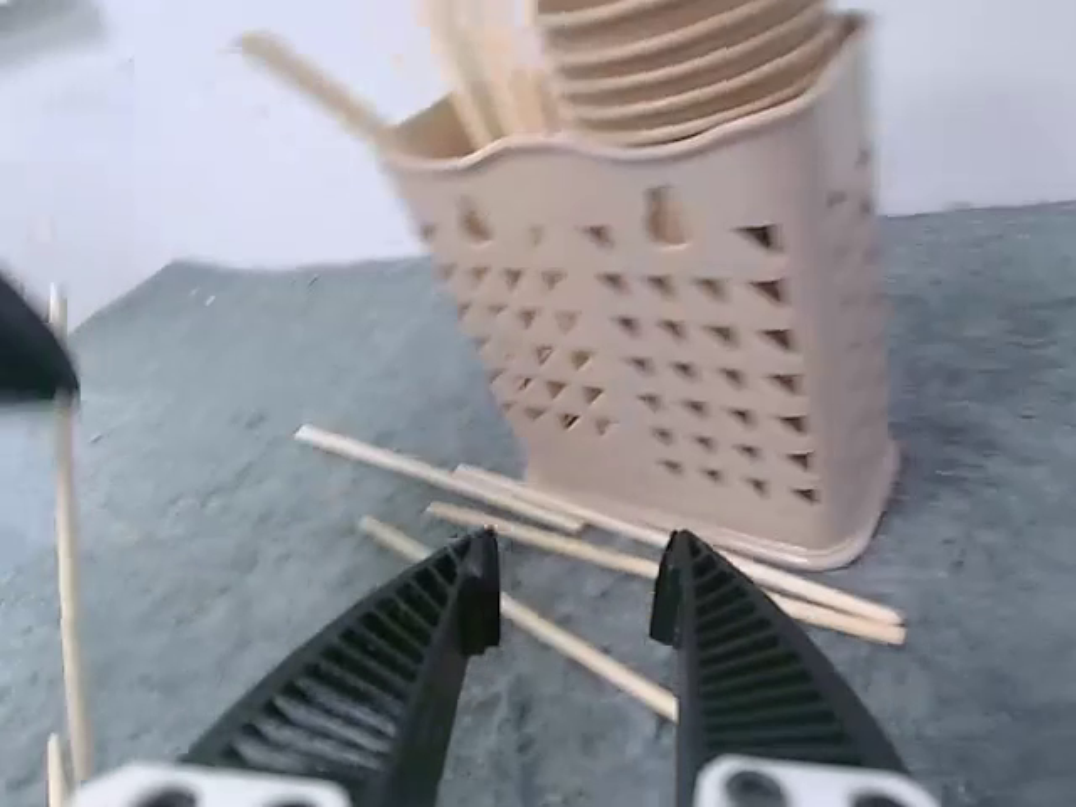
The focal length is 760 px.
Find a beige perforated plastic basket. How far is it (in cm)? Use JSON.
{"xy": [675, 306], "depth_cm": 21.6}
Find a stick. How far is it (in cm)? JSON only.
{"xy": [320, 437], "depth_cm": 39.9}
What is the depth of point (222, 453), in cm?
42.4
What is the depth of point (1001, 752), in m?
0.191
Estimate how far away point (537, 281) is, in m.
0.241
